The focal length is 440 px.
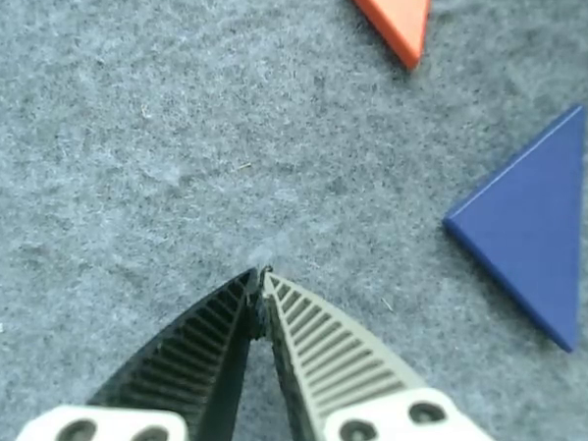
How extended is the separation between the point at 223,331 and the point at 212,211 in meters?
0.044

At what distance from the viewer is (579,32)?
0.127m

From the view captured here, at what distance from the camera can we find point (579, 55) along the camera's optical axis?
12.7 centimetres

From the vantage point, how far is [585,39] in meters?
0.127

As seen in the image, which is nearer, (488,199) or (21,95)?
(488,199)

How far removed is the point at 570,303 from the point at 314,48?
100mm

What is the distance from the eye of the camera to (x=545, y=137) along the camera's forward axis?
0.389 ft

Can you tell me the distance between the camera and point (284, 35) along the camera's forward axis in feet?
0.445

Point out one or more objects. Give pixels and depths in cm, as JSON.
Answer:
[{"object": "blue triangle", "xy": [533, 235], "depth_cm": 11.8}]

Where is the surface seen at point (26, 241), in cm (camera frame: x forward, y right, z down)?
(14.1, -8.6, 0.7)

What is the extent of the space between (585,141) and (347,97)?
0.223 feet

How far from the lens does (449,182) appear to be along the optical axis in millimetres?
129

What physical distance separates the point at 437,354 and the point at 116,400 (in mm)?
87

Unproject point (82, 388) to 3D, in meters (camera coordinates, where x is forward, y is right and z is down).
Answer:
(0.138, -0.066, 0.052)

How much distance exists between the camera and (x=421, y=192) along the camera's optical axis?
130mm

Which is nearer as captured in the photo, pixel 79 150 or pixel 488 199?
pixel 488 199

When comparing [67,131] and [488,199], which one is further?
[67,131]

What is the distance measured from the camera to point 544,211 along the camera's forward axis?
0.118 meters
